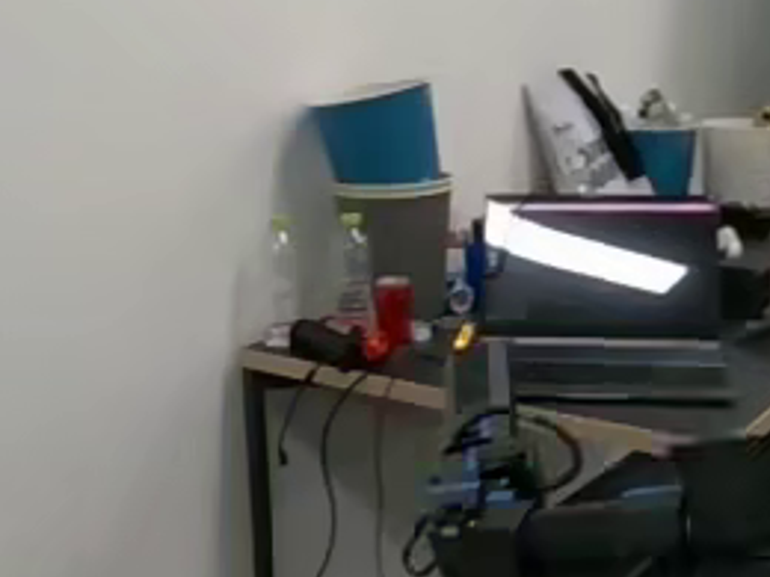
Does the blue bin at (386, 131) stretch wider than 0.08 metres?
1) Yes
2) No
1
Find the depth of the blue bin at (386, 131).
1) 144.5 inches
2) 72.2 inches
2
